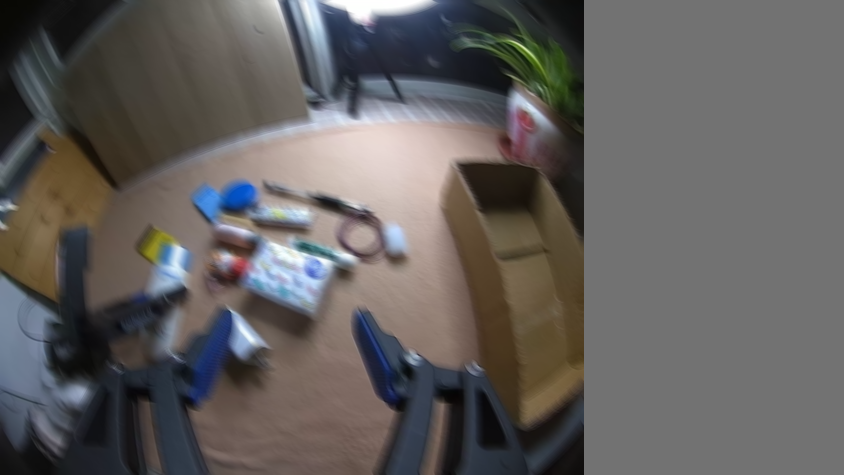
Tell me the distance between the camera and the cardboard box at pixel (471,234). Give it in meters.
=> about 0.162 m
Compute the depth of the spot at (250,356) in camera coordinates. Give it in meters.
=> about 0.178 m
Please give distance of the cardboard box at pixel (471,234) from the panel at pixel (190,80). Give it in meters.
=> about 0.504 m
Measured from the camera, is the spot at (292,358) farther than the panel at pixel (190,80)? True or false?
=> false
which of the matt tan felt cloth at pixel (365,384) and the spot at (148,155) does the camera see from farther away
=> the spot at (148,155)
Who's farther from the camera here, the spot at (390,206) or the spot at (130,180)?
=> the spot at (130,180)
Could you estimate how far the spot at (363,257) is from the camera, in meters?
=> about 0.223 m
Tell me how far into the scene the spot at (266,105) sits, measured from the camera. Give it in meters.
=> about 0.362 m
